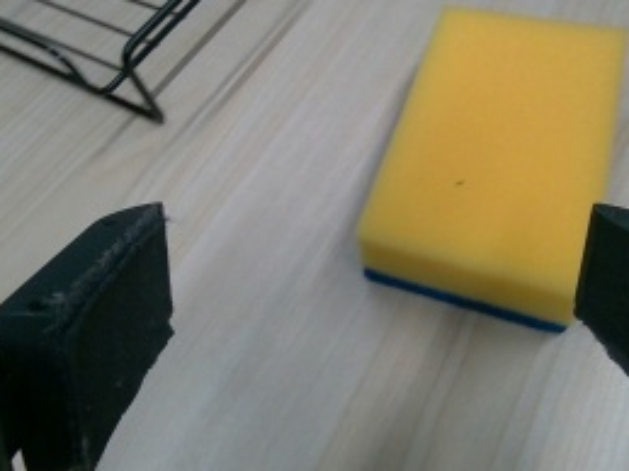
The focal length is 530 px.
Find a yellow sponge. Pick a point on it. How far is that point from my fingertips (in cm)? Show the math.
Where the fingertips would meet: pixel (373, 234), depth ~ 11.4 cm
Yellow sponge: pixel (489, 185), depth ~ 16.4 cm
Forward = object depth - fingertip depth = 16.4 - 11.4 = 5.0 cm
Right of the fingertips ~ 4.1 cm
Down from the fingertips ~ -1.2 cm
Total distance = sqrt(forward**2 + right**2 + down**2) = sqrt(5.0**2 + 4.1**2 + (-1.2)**2) = 6.6 cm
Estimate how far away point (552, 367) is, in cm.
16.7
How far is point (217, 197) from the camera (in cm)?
21.8
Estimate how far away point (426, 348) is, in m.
0.175
